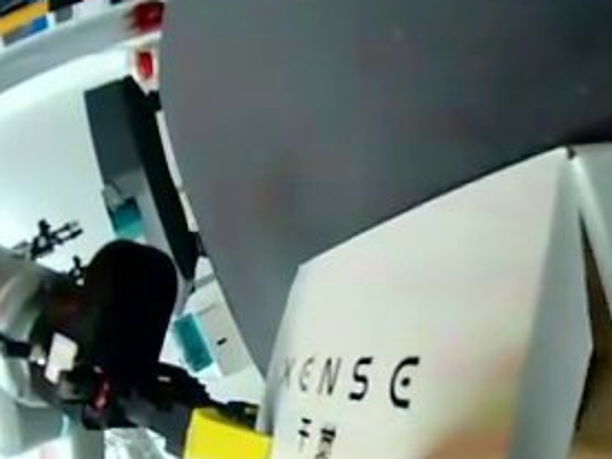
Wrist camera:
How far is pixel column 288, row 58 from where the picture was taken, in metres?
Approx. 0.309 metres

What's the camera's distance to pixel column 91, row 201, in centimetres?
Approx. 303.4 centimetres

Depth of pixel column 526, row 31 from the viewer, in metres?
Approx. 0.140 metres

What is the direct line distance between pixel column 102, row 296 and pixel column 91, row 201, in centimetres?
Approx. 311.4 centimetres

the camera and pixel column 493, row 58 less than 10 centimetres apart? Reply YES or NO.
NO

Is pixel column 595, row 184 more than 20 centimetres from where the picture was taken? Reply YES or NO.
NO

